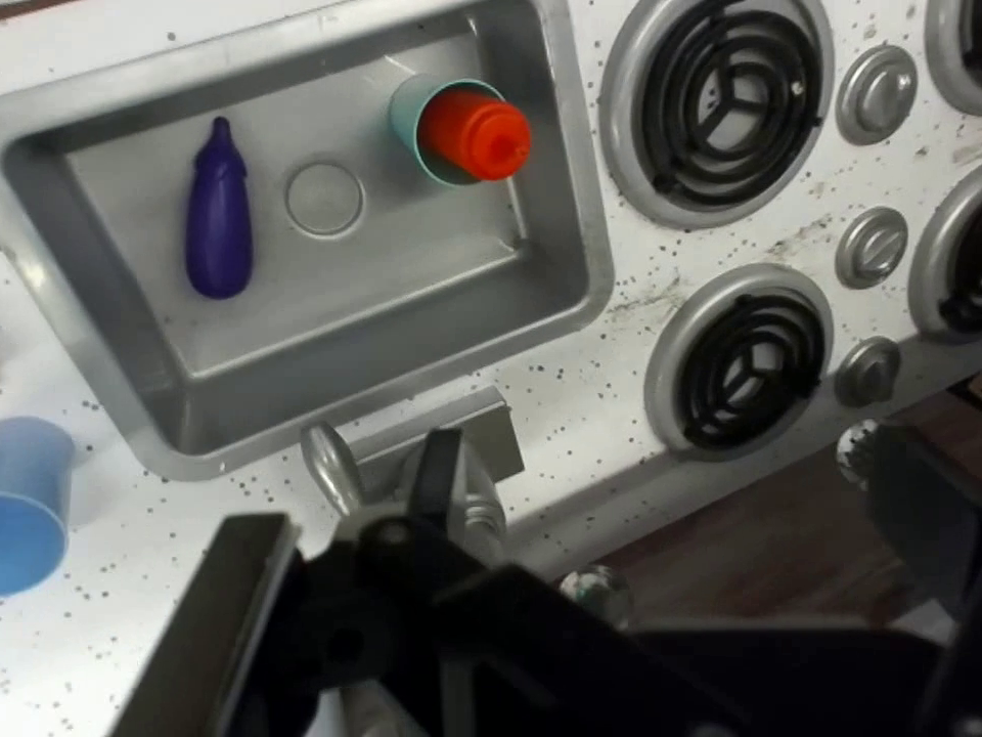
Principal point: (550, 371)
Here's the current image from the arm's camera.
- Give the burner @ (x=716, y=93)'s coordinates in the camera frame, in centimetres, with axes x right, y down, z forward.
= (8.5, -13.8, 37.4)
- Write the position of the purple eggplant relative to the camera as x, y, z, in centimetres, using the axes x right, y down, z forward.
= (-15.6, -6.2, 36.1)
